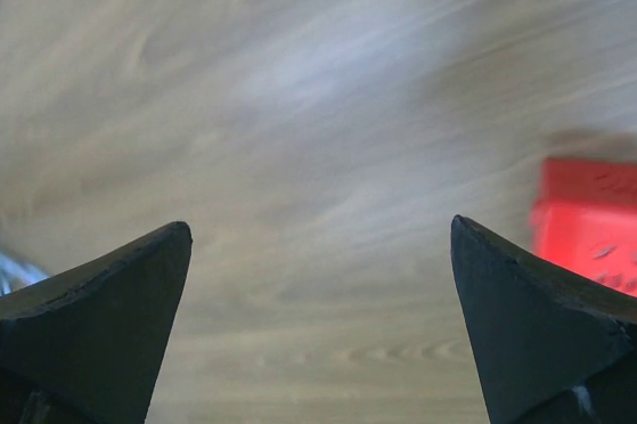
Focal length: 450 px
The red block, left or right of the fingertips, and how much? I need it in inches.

The side offset from the fingertips to the red block works out to 4.9 inches to the right.

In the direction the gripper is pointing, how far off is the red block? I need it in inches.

For the fingertips to be even with the red block, the arm must advance 1.0 inches.

